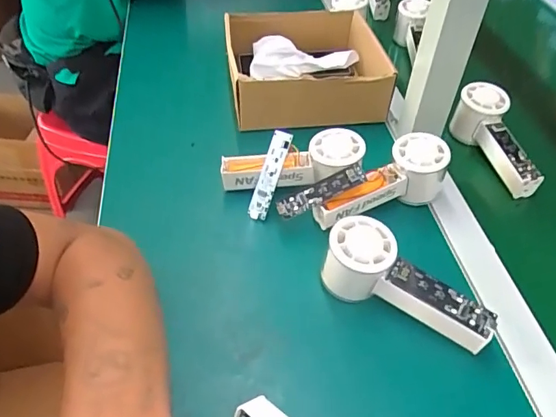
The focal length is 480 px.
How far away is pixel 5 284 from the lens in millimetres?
305

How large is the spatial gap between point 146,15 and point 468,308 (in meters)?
0.811

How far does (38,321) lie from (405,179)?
910 millimetres

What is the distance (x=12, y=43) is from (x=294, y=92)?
2.622ft

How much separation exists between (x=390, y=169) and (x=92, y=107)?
2.375ft

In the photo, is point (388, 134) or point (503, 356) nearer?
point (503, 356)

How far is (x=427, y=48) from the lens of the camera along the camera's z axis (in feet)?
1.653

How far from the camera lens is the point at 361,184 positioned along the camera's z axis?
0.471 m

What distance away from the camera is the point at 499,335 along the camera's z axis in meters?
0.377

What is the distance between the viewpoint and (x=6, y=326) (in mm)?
1057

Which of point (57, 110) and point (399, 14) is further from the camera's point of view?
point (57, 110)

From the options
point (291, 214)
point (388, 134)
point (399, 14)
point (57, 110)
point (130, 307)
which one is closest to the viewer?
point (130, 307)

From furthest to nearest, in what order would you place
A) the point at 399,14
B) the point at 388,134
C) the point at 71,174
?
the point at 71,174
the point at 399,14
the point at 388,134

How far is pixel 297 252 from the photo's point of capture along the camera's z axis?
1.498 ft

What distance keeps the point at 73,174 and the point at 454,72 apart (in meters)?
1.359

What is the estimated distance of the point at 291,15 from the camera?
69.7 centimetres

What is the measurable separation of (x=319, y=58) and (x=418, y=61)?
0.203m

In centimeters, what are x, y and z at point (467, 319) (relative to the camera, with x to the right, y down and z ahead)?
(15.2, 8.9, 38.0)

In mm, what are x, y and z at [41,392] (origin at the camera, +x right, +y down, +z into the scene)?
(-559, 435, 1135)

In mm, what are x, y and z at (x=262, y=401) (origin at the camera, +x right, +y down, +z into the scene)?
(-11, 138, 340)

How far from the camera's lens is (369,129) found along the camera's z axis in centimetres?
62.5

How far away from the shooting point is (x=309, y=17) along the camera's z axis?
703mm

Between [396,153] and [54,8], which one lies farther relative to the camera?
[54,8]
